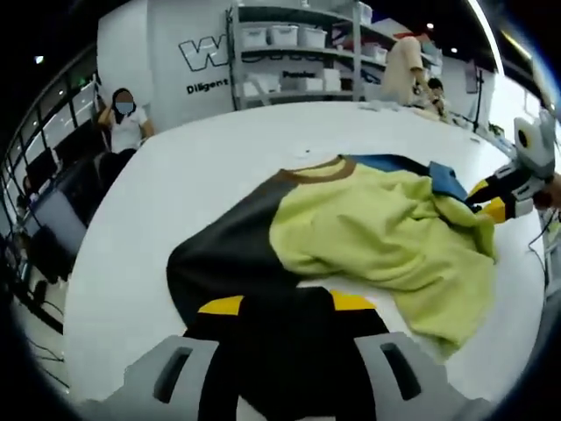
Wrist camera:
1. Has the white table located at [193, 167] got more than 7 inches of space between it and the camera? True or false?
True.
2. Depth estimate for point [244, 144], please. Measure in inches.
About 15.9 inches.
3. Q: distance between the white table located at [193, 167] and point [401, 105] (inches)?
About 60.4 inches.
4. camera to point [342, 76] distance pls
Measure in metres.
About 2.281 metres.
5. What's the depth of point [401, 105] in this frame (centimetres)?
About 108.7 centimetres.
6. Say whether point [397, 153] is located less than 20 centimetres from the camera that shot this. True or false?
False.
